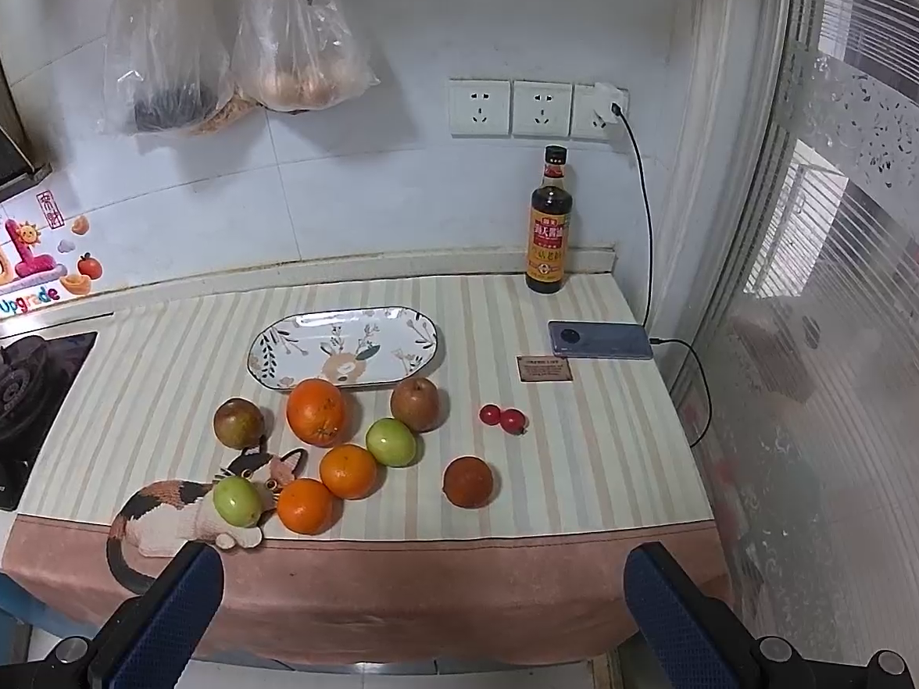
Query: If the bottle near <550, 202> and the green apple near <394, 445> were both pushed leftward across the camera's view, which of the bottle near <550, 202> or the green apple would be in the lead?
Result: the green apple
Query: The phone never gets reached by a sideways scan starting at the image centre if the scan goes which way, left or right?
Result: left
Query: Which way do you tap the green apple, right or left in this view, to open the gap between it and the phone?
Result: left
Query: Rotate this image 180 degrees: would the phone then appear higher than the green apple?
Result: no
